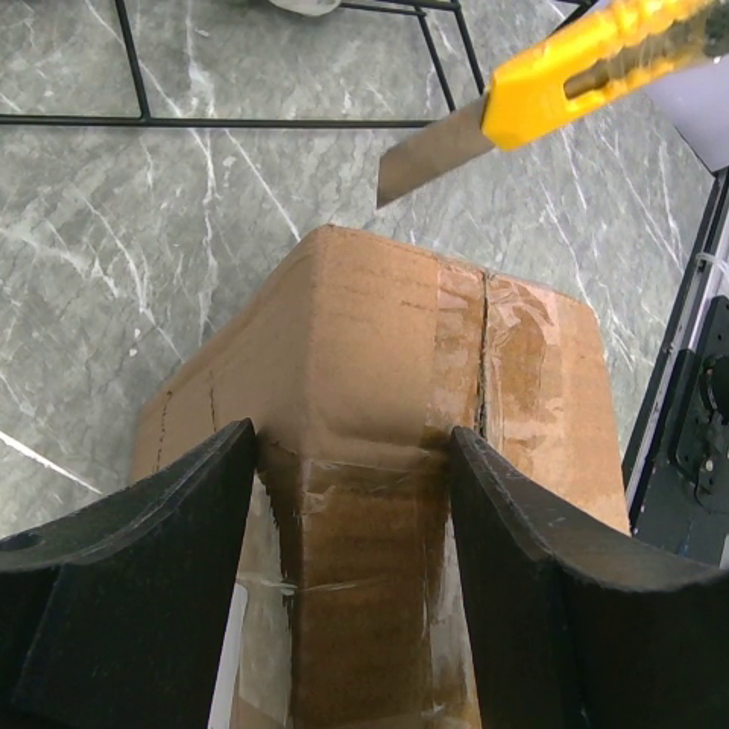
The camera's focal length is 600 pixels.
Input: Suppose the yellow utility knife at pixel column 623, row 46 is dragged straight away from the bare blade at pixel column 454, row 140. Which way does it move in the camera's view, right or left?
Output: right
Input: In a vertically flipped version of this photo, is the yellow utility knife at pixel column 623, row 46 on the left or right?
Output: right
